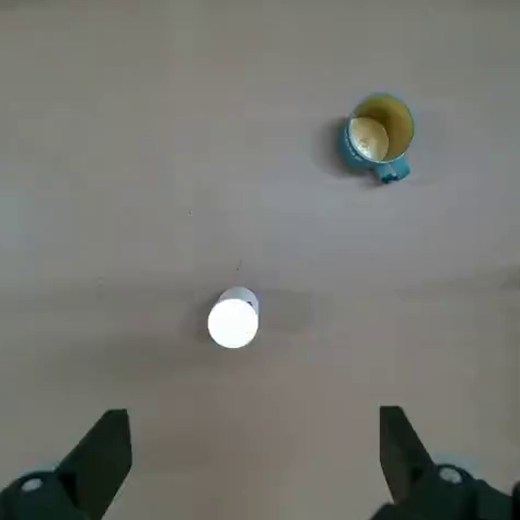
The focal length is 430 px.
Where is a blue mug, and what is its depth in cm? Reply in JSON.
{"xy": [373, 137], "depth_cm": 58.1}
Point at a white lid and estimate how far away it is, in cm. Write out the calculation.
Position in the image: (233, 323)
Endpoints: (208, 323), (257, 323)
Size in pixels = 257 − 208 = 49 px
Physical size ≈ 5.7 cm
Distance from the camera = focal length × physical size ÷ size in pixels = 430 × 5.7 ÷ 49 = 50.0 cm
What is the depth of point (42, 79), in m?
0.567
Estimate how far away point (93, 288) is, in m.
0.590
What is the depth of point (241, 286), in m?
0.598
